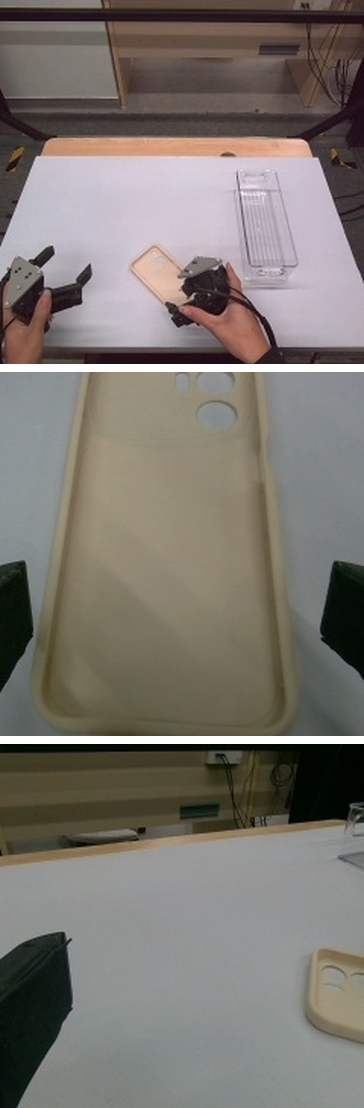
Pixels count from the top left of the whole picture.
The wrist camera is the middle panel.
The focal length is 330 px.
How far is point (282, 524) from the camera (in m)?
0.130
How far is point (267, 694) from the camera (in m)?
0.093
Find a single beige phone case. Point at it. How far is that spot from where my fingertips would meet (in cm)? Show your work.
Where the fingertips would meet: pixel (172, 578), depth ≈ 11.2 cm
Single beige phone case: pixel (167, 583), depth ≈ 10.7 cm
Forward = object depth - fingertip depth = 10.7 - 11.2 = -0.5 cm
Right of the fingertips ≈ -0.2 cm
Down from the fingertips ≈ 0.1 cm
Straight-line distance = √(forward² + right² + down²) = √((-0.5)² + (-0.2)² + 0.1²) = 0.5 cm
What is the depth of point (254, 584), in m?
0.105
